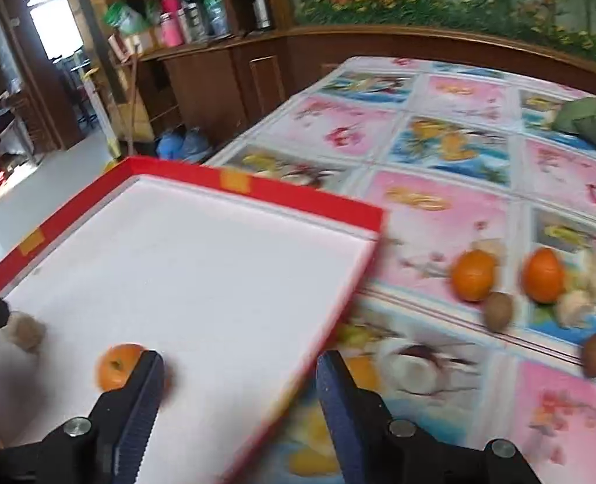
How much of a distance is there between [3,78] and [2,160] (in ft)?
3.927

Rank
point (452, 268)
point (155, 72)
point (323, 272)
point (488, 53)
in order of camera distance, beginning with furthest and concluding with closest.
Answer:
1. point (155, 72)
2. point (488, 53)
3. point (323, 272)
4. point (452, 268)

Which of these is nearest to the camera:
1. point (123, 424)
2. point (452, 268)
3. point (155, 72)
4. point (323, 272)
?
point (123, 424)

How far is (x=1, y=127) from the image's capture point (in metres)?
2.496

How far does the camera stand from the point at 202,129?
1696mm

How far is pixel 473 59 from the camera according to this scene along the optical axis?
1020mm

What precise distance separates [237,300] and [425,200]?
17.2 centimetres

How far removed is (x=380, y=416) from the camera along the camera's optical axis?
0.266ft

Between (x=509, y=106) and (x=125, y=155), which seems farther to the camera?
(x=125, y=155)

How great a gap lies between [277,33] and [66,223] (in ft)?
4.415

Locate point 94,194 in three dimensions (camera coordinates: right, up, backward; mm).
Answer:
(-193, 50, -303)

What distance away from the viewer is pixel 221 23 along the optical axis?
1431 millimetres

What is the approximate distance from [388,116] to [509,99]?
206 millimetres

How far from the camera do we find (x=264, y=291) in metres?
0.221

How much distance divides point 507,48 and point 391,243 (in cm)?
114.5

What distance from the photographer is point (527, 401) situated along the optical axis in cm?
14.8

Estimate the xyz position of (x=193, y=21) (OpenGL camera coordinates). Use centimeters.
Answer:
(-46.6, 111.6, -149.3)

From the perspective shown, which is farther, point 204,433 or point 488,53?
point 488,53

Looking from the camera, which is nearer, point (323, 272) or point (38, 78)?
point (323, 272)

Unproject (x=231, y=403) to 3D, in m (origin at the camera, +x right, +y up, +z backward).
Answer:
(-0.032, -0.082, -0.166)

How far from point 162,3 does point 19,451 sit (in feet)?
7.057

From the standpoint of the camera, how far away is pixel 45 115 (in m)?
2.794

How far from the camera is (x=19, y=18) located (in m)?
2.131
